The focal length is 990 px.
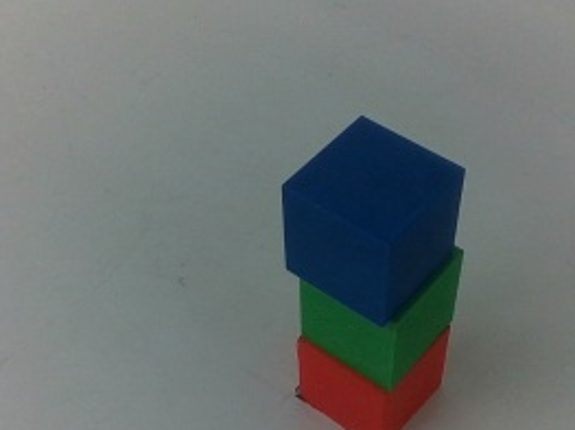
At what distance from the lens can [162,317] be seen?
50.9 cm

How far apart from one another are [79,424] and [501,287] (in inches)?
8.92

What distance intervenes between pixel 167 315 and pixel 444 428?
0.15 m

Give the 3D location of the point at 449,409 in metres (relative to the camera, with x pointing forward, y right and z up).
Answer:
(0.471, 0.078, -0.093)

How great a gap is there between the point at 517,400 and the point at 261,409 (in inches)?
4.86

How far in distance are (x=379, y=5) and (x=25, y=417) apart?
0.36 metres

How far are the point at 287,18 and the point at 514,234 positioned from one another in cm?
22.6

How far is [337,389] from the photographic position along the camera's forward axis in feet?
1.47

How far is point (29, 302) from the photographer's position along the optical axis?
522 mm

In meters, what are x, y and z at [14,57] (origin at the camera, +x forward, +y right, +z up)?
(0.649, -0.177, 0.101)

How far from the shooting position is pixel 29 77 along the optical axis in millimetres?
636

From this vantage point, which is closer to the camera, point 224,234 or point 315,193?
point 315,193

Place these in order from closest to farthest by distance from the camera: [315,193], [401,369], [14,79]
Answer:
1. [315,193]
2. [401,369]
3. [14,79]

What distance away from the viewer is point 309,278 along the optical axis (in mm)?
391

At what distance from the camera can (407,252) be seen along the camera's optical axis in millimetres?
361

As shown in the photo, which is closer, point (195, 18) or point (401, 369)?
point (401, 369)

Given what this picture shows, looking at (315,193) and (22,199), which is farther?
(22,199)

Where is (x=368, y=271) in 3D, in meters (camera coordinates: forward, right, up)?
(0.363, 0.030, -0.021)

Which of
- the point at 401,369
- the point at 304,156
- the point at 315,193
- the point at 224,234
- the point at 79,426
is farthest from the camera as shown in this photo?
the point at 304,156

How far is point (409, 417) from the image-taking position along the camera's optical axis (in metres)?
0.47

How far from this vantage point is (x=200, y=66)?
0.64 meters

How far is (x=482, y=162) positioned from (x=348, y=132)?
219 mm

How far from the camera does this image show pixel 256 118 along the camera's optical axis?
605 millimetres
